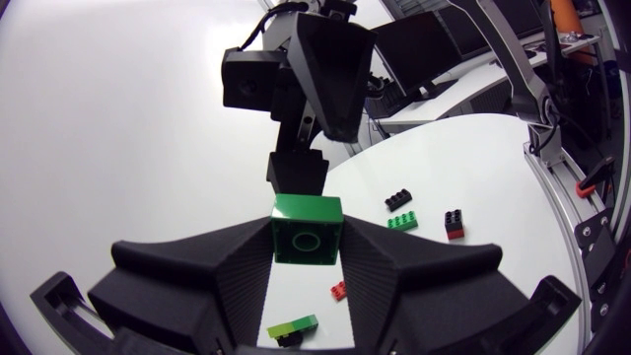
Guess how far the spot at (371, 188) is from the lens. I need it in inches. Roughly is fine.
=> About 26 inches from the camera.
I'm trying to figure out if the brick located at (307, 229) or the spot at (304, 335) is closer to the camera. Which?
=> The brick located at (307, 229) is nearer the lens.
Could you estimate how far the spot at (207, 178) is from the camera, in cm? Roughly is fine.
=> About 74 centimetres.
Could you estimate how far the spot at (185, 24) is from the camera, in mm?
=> 816 millimetres from the camera.
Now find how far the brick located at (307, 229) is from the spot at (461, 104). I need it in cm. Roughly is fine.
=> 113 centimetres or so.
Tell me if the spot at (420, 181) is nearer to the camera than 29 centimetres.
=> no
